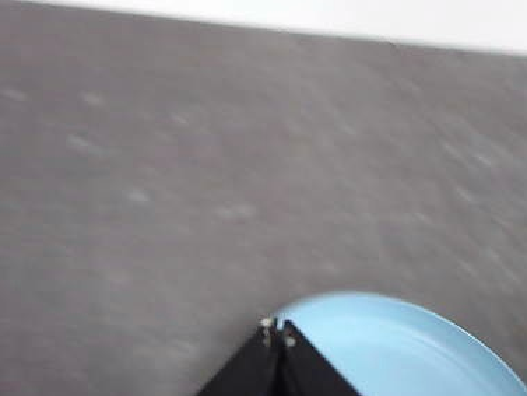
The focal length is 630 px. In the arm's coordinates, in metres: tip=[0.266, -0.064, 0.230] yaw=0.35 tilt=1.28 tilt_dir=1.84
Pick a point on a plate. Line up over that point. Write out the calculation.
Plate: at (421, 367)
Going straight down, the gripper lands: below the image
Offset right in the image ≈ 0.156 m
Offset up in the image ≈ 0.191 m
Image right, in the arm's axes = (cos(yaw), sin(yaw)) = (cos(0.35), sin(0.35)) = (0.939, 0.343)
Image up, in the arm's axes = (-sin(yaw), cos(yaw)) = (-0.343, 0.939)
Move = offset right × image right + offset up × image up = 0.156 × (0.939, 0.343) + 0.191 × (-0.343, 0.939) = (0.081, 0.233) m
Target = tip + move = (0.266, -0.064) + (0.081, 0.233) = (0.347, 0.169) m
Distance to move = √(0.081² + 0.233²) = 0.247 m
Already lined up (within 0.02 m)? 0.247 ≥ 0.02, so no
